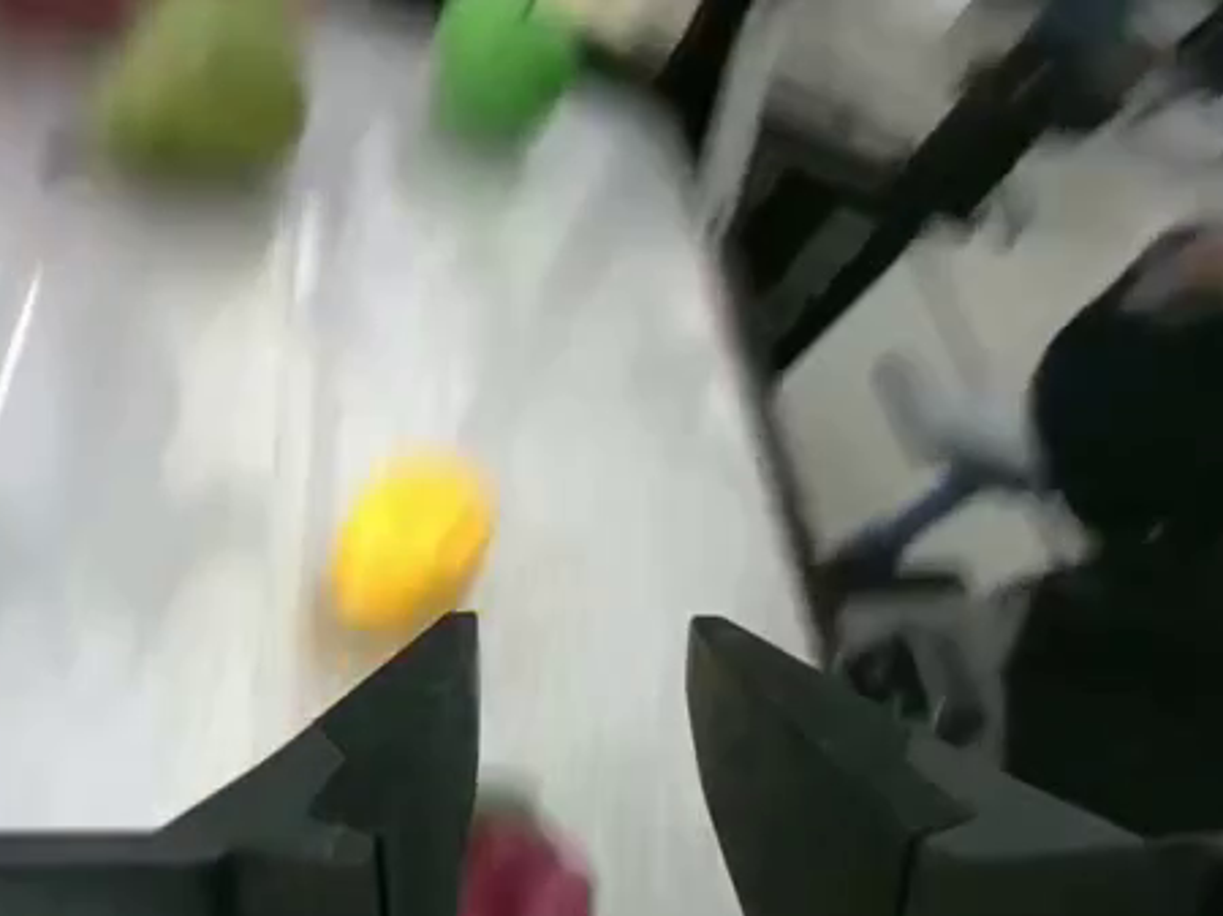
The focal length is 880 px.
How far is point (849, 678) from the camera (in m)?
0.363
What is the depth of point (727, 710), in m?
0.091
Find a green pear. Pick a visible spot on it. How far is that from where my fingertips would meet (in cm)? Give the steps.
Where the fingertips would meet: pixel (589, 651), depth ~ 11.0 cm
Green pear: pixel (202, 107), depth ~ 34.6 cm
Forward = object depth - fingertip depth = 34.6 - 11.0 = 23.6 cm
Right of the fingertips ~ -13.1 cm
Down from the fingertips ~ -17.3 cm
Distance = sqrt(forward**2 + right**2 + down**2) = sqrt(23.6**2 + (-13.1)**2 + (-17.3)**2) = 32.1 cm
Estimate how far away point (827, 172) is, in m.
0.638
